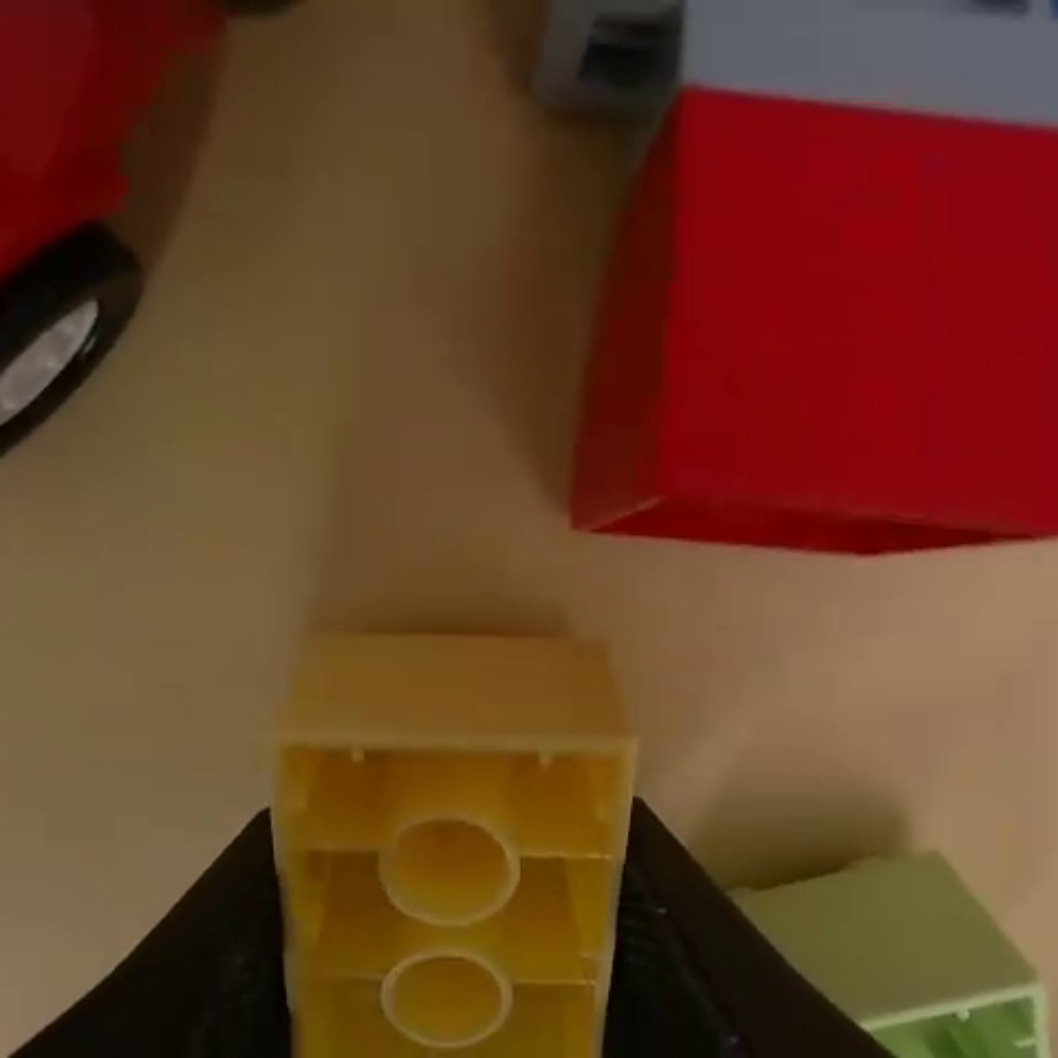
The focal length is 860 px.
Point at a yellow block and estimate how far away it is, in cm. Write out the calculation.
Position in the image: (455, 695)
Opposite edges: (276, 844), (624, 849)
Apparent size = √((624 - 276)² + (849 - 844)²) = 348 px
Physical size ≈ 3.0 cm
Distance = focal length · physical size / apparent size = 860 · 3.0 / 348 = 7.4 cm
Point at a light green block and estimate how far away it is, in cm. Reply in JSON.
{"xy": [895, 951], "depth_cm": 8.9}
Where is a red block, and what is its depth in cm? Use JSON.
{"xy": [873, 320], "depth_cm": 6.0}
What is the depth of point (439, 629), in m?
0.10
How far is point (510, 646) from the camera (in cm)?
9.4
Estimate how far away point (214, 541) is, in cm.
9.4
